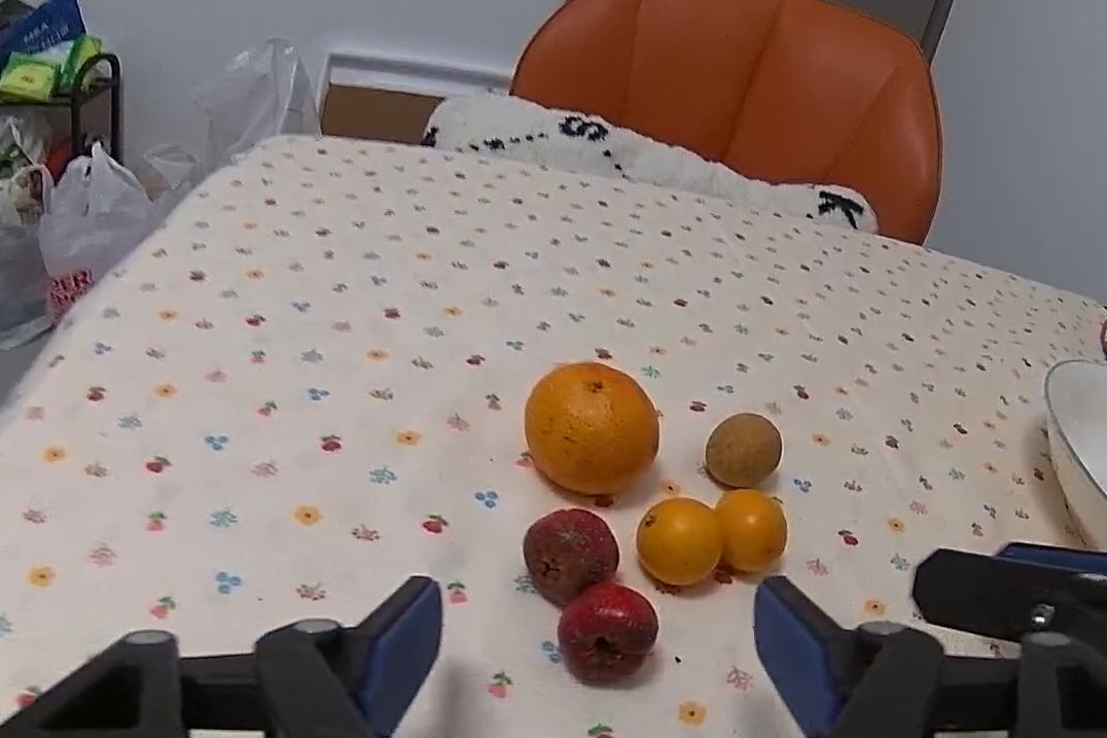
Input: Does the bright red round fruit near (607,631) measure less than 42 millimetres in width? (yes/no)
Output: yes
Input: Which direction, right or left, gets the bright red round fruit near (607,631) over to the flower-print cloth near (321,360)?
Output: left
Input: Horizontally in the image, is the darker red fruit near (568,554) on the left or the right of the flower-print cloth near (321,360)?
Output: right
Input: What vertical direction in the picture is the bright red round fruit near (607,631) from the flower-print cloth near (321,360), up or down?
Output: down
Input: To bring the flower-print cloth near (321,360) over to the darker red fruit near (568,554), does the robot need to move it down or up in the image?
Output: down
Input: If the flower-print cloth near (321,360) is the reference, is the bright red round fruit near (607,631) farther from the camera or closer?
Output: closer
